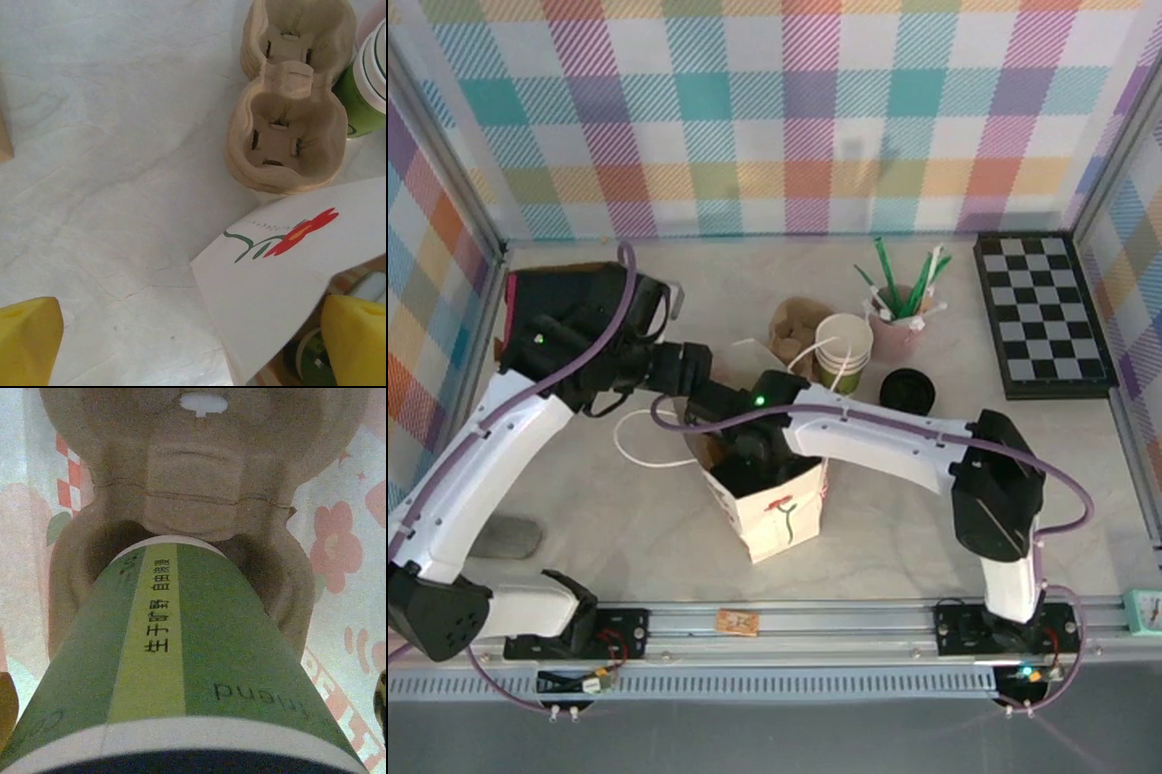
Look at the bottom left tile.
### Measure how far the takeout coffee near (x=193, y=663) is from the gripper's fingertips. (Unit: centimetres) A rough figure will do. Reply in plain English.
Around 3 cm, I'd say.

